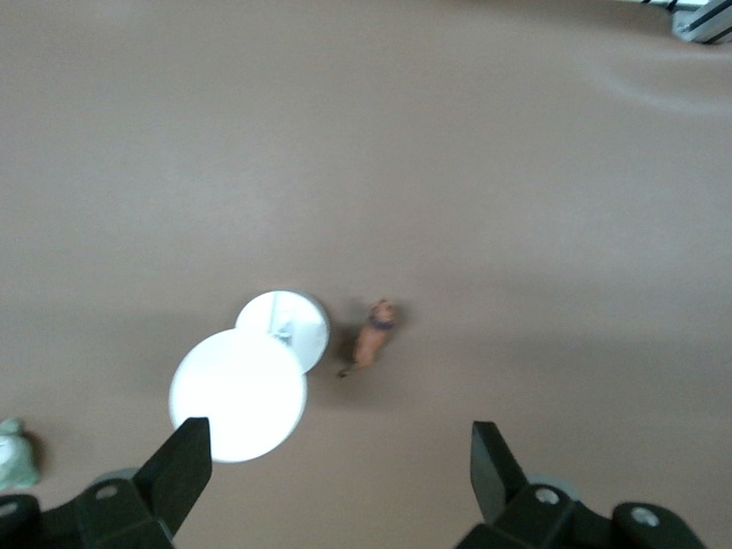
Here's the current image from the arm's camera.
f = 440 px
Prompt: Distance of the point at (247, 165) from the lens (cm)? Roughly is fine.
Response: Maybe 59 centimetres.

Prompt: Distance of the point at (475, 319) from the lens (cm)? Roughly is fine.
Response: Maybe 61 centimetres.

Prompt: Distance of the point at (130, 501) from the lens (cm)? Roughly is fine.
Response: Maybe 10 centimetres.

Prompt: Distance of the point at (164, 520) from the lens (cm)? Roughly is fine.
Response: Maybe 12 centimetres.

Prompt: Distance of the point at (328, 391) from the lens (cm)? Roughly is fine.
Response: Maybe 62 centimetres.

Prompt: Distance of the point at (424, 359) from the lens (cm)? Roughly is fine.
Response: Maybe 61 centimetres.

